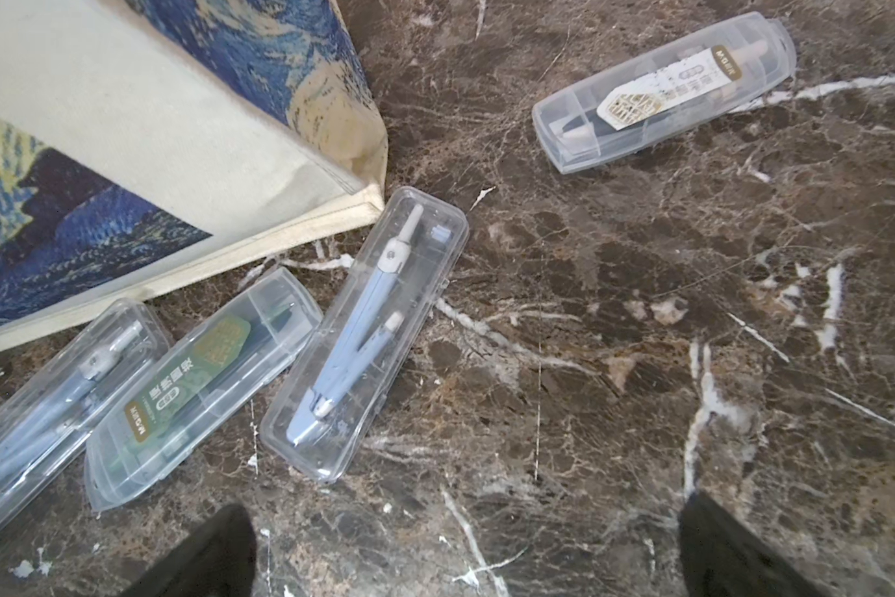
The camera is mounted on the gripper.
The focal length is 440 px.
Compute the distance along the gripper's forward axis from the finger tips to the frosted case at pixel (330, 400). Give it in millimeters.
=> Roughly 98 millimeters.
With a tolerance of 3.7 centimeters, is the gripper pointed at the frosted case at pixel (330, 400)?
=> No
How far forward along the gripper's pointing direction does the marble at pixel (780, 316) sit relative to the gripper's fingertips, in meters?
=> Still 0.111 meters.
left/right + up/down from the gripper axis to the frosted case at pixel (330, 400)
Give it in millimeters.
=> Shift 65 millimeters to the left and 55 millimeters down.
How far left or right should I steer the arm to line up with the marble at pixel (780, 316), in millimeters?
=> Approximately 144 millimeters to the right.
